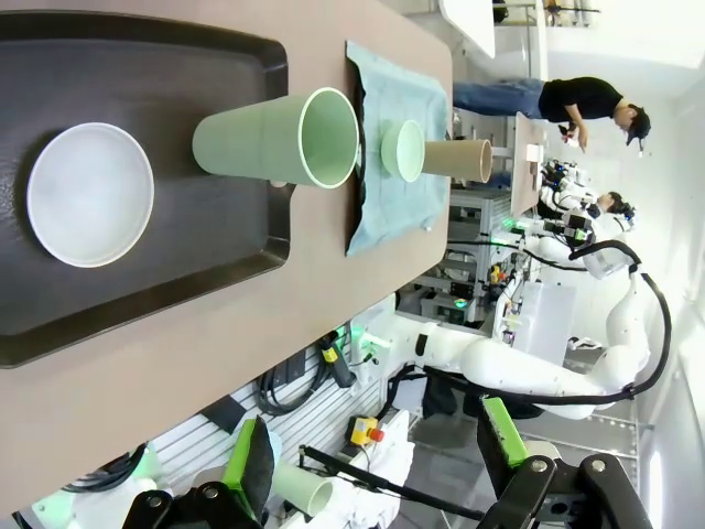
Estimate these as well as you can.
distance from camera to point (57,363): 0.32 m
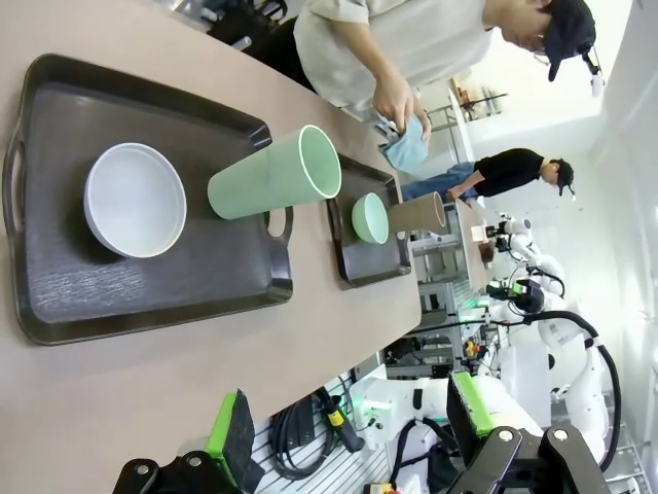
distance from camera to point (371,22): 0.79 m
